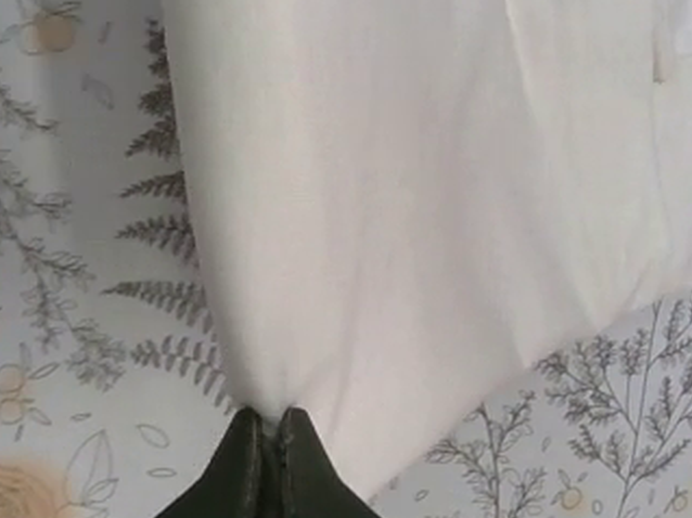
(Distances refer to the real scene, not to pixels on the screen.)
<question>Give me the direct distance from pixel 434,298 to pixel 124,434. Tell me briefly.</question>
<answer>About 11.0 cm, straight-line.</answer>
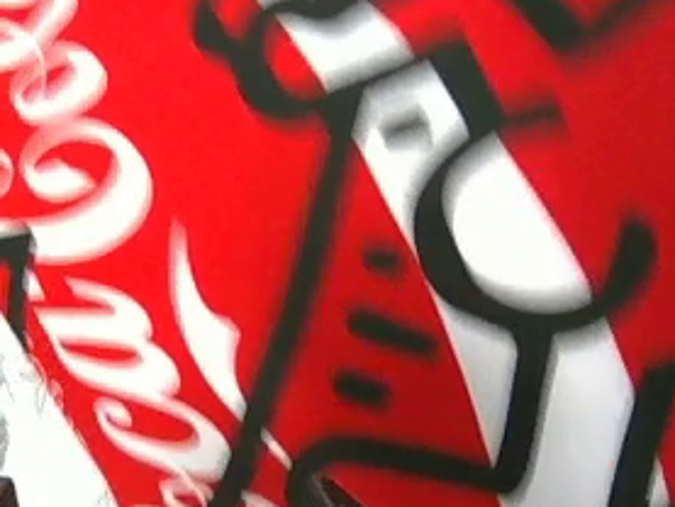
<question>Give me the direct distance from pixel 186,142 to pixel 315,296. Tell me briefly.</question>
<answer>About 4.5 cm, straight-line.</answer>
